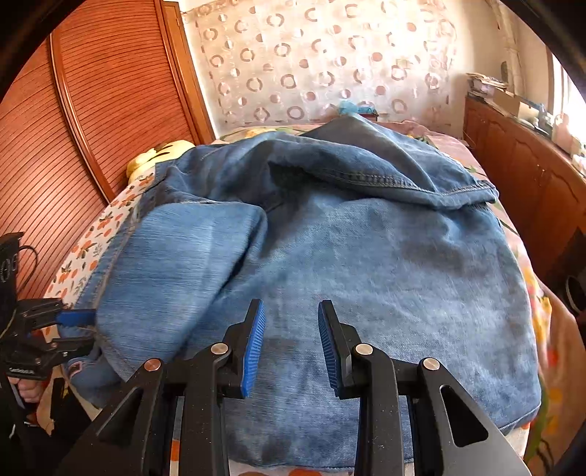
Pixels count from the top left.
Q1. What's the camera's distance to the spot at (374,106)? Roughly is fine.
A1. 157 cm.

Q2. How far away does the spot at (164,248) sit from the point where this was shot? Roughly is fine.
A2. 15 cm.

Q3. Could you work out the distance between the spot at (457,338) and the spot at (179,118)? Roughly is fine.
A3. 144 cm.

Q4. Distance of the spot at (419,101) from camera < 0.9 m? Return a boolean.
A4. False

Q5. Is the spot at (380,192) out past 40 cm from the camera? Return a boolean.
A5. False

